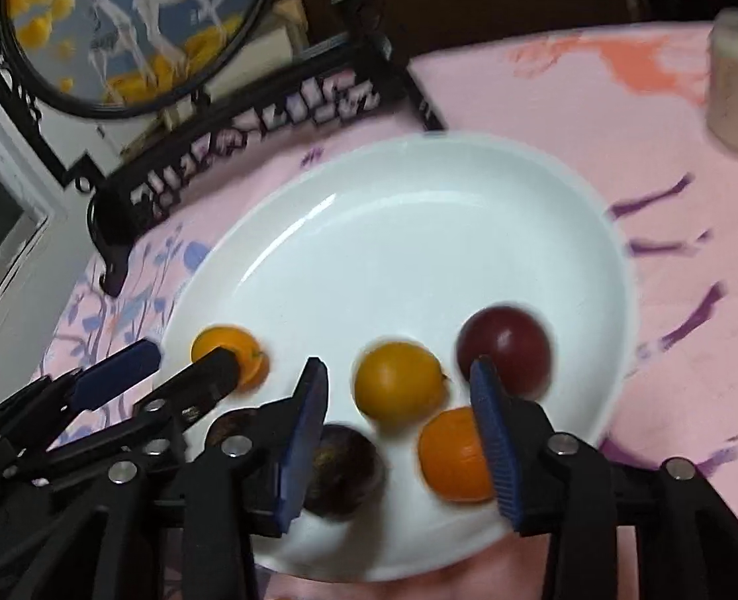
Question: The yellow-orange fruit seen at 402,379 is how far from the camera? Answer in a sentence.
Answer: The camera is separated from the yellow-orange fruit seen at 402,379 by 5.9 inches.

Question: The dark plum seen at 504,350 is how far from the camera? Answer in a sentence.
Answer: The camera is separated from the dark plum seen at 504,350 by 5.5 inches.

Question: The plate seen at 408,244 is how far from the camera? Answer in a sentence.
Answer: The camera is separated from the plate seen at 408,244 by 9.5 inches.

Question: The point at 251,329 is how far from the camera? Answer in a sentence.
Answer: The camera is separated from the point at 251,329 by 10.0 inches.

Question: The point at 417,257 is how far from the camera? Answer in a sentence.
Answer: The camera is separated from the point at 417,257 by 9.2 inches.

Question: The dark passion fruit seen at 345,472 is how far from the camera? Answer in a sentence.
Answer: The camera is separated from the dark passion fruit seen at 345,472 by 5.8 inches.

